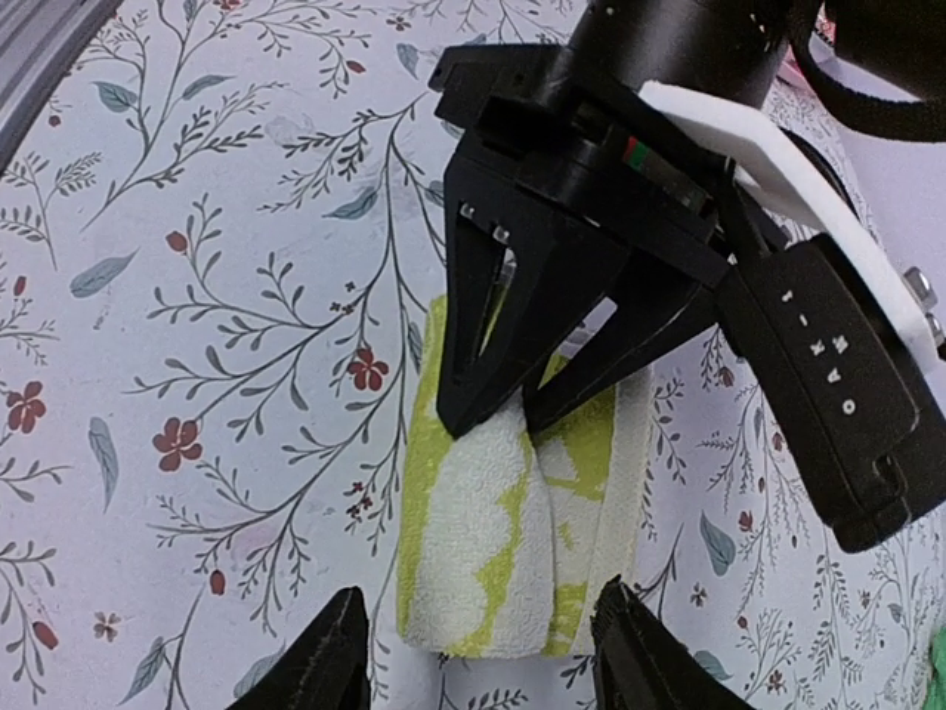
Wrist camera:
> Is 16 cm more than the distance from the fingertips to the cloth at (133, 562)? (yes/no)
Yes
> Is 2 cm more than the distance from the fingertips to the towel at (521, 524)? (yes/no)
No
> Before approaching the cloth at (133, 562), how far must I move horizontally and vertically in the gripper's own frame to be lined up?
11.3 cm left, 3.1 cm down
